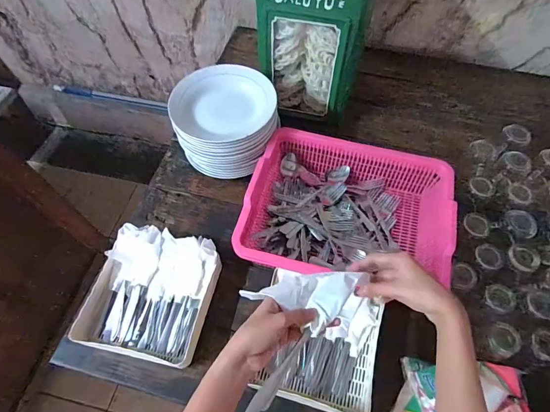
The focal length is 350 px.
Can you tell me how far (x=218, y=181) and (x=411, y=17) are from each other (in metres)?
0.750

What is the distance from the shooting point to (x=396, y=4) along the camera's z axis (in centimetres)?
99.4

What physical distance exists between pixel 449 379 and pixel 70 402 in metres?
1.244

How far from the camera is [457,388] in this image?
360mm

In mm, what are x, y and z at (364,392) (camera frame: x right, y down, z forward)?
(155, 323, 606)

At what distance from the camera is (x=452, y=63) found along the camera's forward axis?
1.095 m

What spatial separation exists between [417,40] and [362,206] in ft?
2.091

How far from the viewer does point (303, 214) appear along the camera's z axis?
73.8cm

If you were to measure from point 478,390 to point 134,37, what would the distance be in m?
1.555

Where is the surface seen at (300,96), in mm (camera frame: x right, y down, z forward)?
(68, -285, 900)

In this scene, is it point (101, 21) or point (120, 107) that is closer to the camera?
point (101, 21)

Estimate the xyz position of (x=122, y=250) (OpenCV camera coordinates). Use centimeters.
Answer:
(-29.7, 8.7, 69.6)

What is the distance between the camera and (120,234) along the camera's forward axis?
2.282ft

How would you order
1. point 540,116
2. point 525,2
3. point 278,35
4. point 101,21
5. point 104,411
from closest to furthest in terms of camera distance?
point 278,35
point 525,2
point 540,116
point 104,411
point 101,21

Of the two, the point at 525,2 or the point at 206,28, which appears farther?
the point at 206,28

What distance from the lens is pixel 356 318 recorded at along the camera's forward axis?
0.655 metres

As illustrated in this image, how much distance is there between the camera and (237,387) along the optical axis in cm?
38.8

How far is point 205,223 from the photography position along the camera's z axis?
80.6cm

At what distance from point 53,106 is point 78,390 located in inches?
51.54

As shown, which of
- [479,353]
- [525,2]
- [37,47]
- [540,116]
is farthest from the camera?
[37,47]

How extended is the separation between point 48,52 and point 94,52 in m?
0.235

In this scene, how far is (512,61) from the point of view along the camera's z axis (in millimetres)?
1043

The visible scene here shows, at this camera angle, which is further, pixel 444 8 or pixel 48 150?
pixel 48 150
